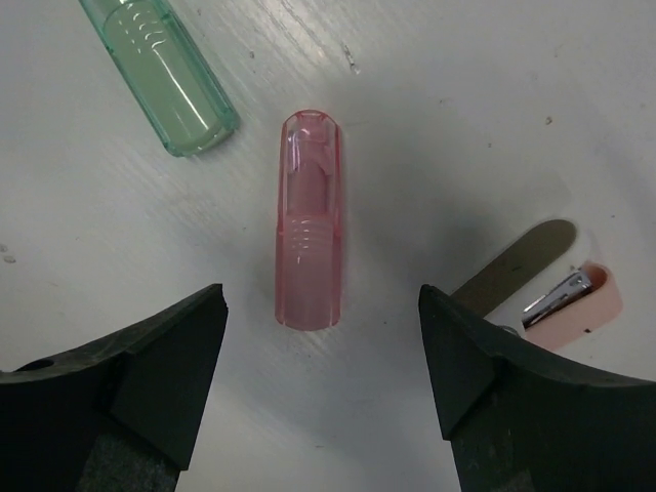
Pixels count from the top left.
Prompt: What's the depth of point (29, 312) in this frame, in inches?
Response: Around 6.9 in.

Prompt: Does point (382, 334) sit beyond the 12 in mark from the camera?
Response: nope

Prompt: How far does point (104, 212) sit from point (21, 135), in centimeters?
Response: About 3.9 cm apart.

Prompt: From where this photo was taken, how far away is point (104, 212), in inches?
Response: 6.3 in, roughly.

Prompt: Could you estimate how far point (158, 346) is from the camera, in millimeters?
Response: About 93 mm from the camera.

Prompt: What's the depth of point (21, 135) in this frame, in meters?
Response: 0.150 m.

